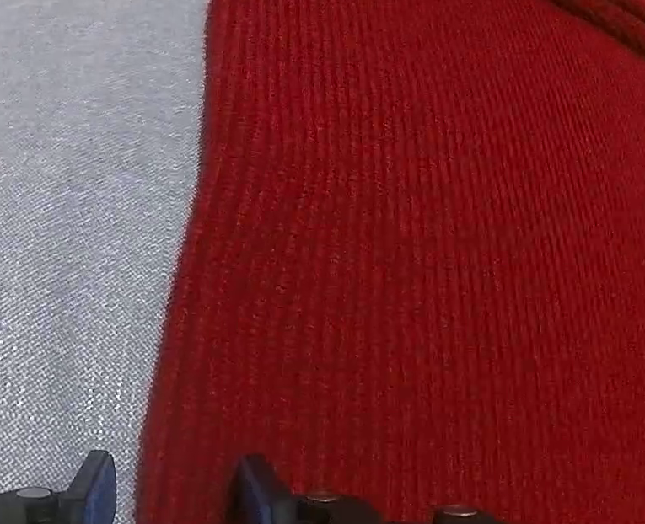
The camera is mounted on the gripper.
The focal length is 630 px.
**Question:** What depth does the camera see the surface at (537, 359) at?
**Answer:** Roughly 21.2 centimeters.

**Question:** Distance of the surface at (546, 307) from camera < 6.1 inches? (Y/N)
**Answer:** N.

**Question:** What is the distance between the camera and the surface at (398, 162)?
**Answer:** It's about 23.7 centimeters away.

